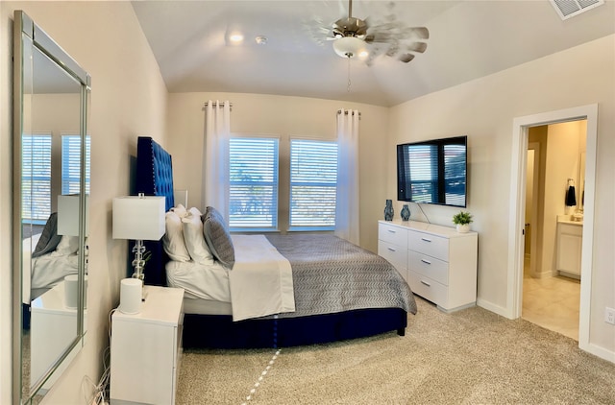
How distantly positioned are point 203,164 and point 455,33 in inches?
137

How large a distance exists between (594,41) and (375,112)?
9.53 feet

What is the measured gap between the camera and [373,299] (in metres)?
2.80

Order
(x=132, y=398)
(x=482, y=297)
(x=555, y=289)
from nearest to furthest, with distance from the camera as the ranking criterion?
1. (x=132, y=398)
2. (x=482, y=297)
3. (x=555, y=289)

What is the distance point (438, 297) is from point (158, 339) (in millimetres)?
2924

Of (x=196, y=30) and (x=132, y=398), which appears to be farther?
(x=196, y=30)

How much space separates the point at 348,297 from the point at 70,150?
212cm

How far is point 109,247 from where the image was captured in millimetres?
2021

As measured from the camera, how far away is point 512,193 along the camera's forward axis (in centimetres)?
341

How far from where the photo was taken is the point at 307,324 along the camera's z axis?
8.71 ft

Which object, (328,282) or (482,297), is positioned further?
(482,297)

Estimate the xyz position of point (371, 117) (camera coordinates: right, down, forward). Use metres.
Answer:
(1.01, -1.35, 5.33)

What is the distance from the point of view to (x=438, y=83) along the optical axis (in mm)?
4195

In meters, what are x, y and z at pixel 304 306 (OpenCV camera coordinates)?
(-0.03, 0.81, 2.62)

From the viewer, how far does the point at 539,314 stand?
11.7 ft

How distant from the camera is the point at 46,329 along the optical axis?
3.98 feet

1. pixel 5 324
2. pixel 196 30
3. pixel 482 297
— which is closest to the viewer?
pixel 5 324

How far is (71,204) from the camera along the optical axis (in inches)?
55.6

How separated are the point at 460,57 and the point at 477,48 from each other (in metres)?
0.22

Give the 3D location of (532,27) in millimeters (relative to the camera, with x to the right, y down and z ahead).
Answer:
(1958, -1524, 2918)

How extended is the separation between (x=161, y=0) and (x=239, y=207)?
2.87 metres

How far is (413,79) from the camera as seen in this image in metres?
4.41

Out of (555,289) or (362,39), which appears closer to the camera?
(362,39)
